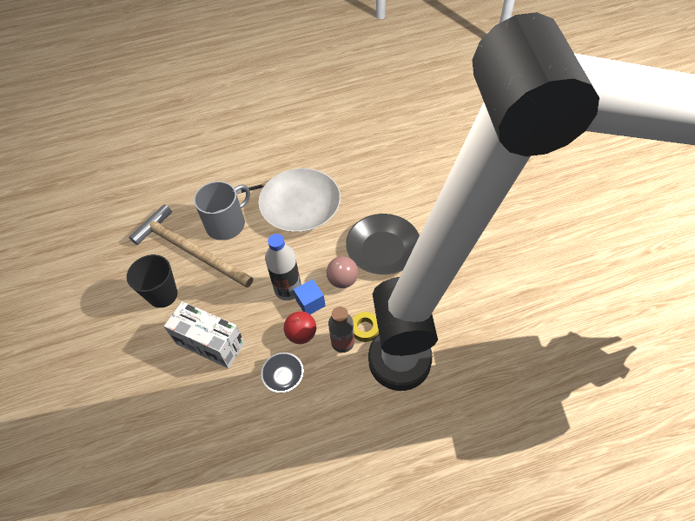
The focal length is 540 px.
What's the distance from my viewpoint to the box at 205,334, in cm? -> Approximately 100.8 cm.
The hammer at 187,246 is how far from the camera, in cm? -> Approximately 119.3 cm.
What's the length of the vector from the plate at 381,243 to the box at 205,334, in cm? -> Approximately 42.8 cm.
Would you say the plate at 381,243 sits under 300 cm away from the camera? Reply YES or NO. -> YES.
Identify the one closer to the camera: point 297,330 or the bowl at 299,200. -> Point 297,330.
